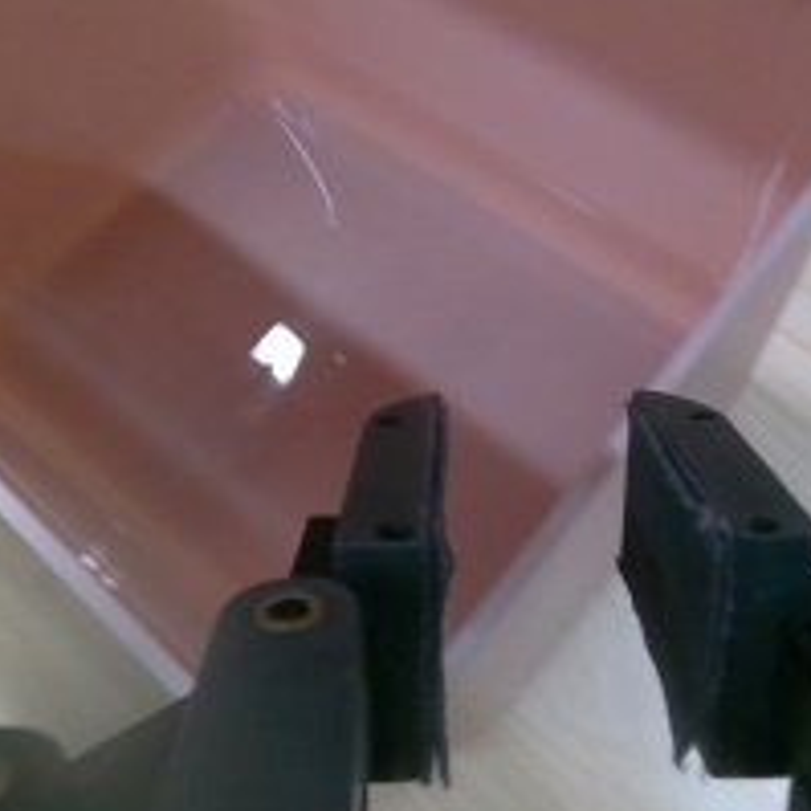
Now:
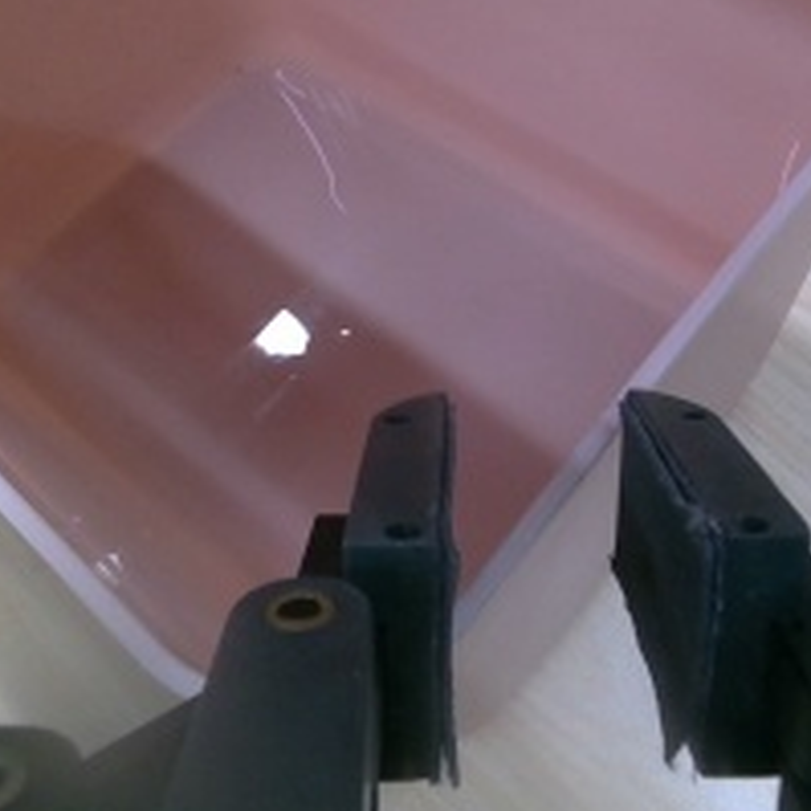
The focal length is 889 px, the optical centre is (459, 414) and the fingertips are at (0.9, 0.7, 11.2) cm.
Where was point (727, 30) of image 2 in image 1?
[707, 76]
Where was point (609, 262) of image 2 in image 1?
[599, 291]
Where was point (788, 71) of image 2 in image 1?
[764, 115]
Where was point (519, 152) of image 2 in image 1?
[510, 182]
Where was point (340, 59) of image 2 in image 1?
[334, 87]
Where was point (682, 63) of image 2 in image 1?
[665, 104]
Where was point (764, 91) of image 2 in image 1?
[742, 133]
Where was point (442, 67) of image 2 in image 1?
[434, 98]
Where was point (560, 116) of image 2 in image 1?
[549, 149]
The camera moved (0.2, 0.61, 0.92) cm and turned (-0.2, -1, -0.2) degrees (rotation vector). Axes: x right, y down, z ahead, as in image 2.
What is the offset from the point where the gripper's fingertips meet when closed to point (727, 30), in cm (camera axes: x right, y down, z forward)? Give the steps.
In image 1: (707, 76)
Lens distortion: small
Corrected for the turn = (707, 76) rotated by (0.2, 1, 0.2) degrees = (725, 72)
Disparity in y = 72 - 30 = 42 px
Pixels from centre = 72 - 414 = -342 px
Depth = (focal length * move down - pixels from centre * move ahead) / disparity = (889 * 0.61 - (-342) * 0.92) / 42 = (542.29 - (-314.64)) / 42 = 856.93 / 42 = 20.4 cm
Right of the camera = (x - centre x) * depth / focal length = (727 - 459) * 20.4 / 889 = 6.1 cm
Down from the camera = (y - centre y) * depth / focal length = (30 - 414) * 20.4 / 889 = -8.8 cm
From the fingertips = (right, down, depth) - fingertips = (6.1, -8.8, 20.4) - (0.9, 0.7, 11.2) = (5.2, -9.5, 9.2) cm
Between the fingers? no
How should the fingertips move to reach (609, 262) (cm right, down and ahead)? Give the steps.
In image 1: (599, 291)
Lens distortion: small
Corrected for the turn = (599, 291) rotated by (0.2, 1, 0.2) degrees = (615, 288)
Disparity in y = 288 - 262 = 26 px
Pixels from centre = 288 - 414 = -126 px
Depth = (focal length * move down - pixels from centre * move ahead) / disparity = (889 * 0.61 - (-126) * 0.92) / 26 = (542.29 - (-115.92)) / 26 = 658.21 / 26 = 25.3 cm
Right of the camera = (x - centre x) * depth / focal length = (609 - 459) * 25.3 / 889 = 4.3 cm
Down from the camera = (y - centre y) * depth / focal length = (262 - 414) * 25.3 / 889 = -4.3 cm
From the fingertips = (right, down, depth) - fingertips = (4.3, -4.3, 25.3) - (0.9, 0.7, 11.2) = (3.4, -5.0, 14.1) cm
Between the fingers? no
